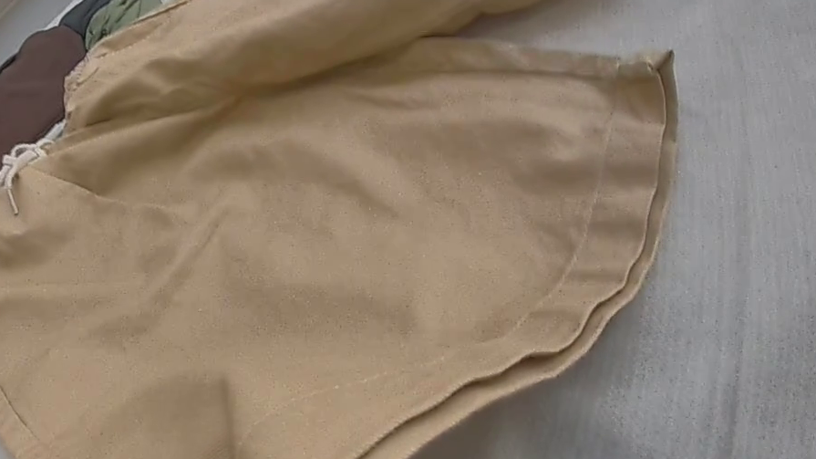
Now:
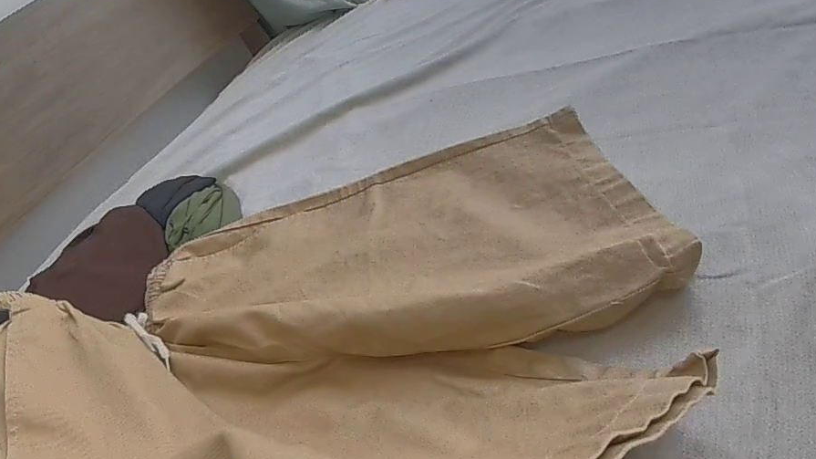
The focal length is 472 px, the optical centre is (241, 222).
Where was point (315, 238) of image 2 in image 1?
[228, 2]
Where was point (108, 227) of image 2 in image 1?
[28, 51]
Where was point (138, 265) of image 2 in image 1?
[57, 75]
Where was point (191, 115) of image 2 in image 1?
out of view
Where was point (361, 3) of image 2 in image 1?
out of view
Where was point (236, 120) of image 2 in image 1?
out of view
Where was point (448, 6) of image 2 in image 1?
out of view
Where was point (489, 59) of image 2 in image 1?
out of view
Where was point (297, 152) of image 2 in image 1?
out of view
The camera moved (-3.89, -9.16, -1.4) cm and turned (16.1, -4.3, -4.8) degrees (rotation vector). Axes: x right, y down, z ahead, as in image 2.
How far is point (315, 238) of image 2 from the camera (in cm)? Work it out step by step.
Same point in image 1: (228, 2)
Lens distortion: too large to triangulate
Estimated depth ≈ 44.6 cm
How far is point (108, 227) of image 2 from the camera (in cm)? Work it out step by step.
Same point in image 1: (28, 51)
Lens distortion: too large to triangulate
Estimated depth ≈ 68.6 cm
